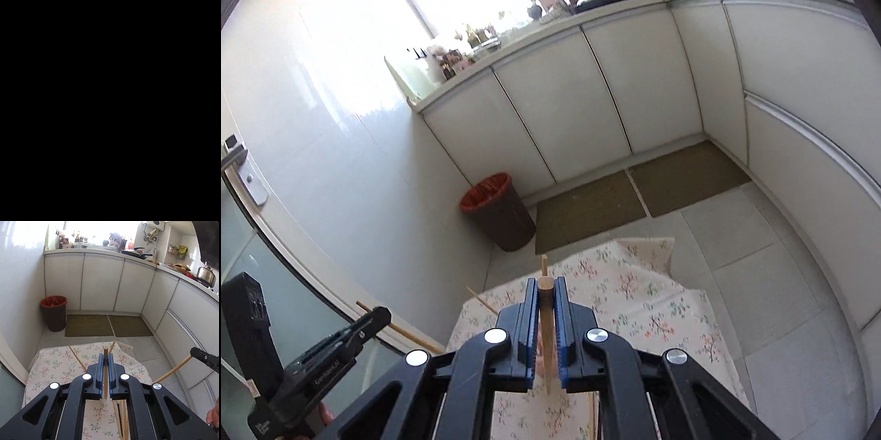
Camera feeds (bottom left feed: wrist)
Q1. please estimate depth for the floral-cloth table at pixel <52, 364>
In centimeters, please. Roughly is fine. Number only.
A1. 44

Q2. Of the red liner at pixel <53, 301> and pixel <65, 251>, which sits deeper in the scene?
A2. red liner at pixel <53, 301>

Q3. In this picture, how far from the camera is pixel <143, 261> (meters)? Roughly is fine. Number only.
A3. 0.89

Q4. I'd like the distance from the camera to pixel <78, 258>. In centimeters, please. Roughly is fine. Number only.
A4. 78

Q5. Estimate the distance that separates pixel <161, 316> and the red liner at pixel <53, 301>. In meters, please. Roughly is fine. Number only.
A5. 1.14

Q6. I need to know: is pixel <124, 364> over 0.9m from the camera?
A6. nope

